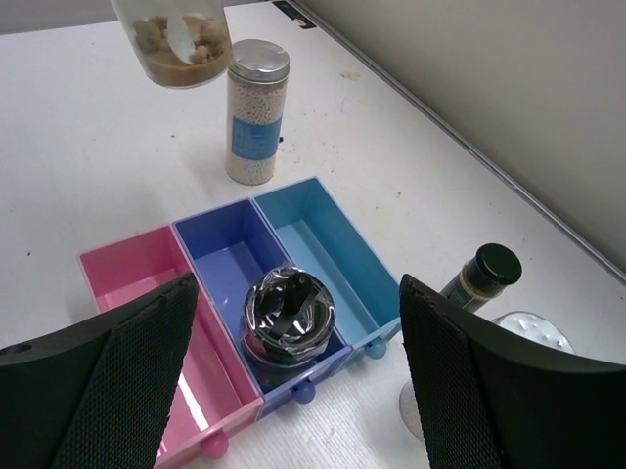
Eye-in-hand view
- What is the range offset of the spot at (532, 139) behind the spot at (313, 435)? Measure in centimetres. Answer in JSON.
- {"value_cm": 24.0}
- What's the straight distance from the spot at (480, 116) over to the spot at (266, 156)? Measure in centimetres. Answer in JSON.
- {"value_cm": 37.8}
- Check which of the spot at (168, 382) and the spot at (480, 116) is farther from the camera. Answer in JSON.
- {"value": "spot at (480, 116)"}
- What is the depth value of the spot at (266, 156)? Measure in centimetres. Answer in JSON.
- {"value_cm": 43.2}
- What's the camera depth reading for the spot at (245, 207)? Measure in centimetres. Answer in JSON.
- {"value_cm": 36.4}
